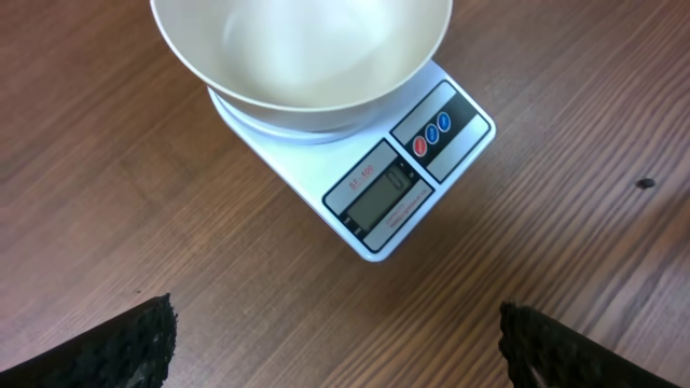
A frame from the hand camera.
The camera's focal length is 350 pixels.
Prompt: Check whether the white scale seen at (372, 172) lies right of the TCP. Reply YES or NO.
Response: YES

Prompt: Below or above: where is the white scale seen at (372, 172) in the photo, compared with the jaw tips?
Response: above

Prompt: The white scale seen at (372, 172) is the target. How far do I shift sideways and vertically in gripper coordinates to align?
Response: 0.020 m right and 0.026 m down

